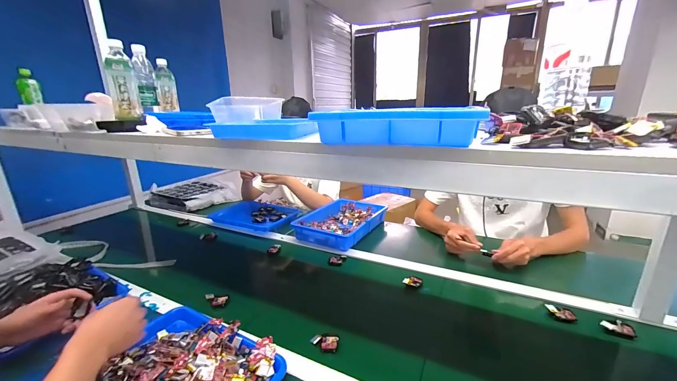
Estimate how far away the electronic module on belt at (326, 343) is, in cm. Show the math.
Edge pixels: (310, 341), (339, 344)
True size ~ 6.0 cm
Apparent size = sqrt((339 - 310)**2 + (344 - 341)**2) = 29 px
Focal length ~ 290 px
Depth = focal length * true size / apparent size = 290 * 6.0 / 29 = 60.0 cm
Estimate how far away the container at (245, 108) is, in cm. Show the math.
Edge pixels: (206, 106), (281, 106)
True size ~ 18.5 cm
Apparent size = 281 - 206 = 75 px
Depth = focal length * true size / apparent size = 290 * 18.5 / 75 = 71.5 cm
